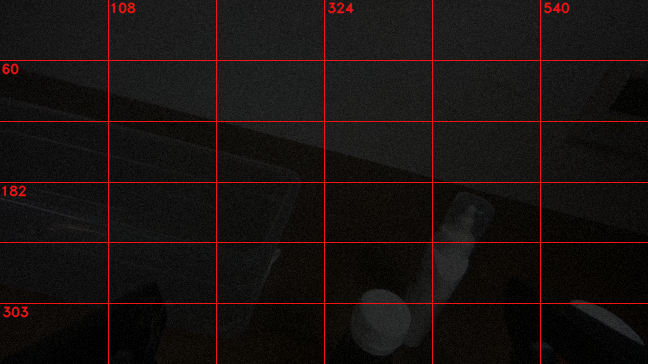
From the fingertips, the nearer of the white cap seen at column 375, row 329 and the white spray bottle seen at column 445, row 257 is the white cap.
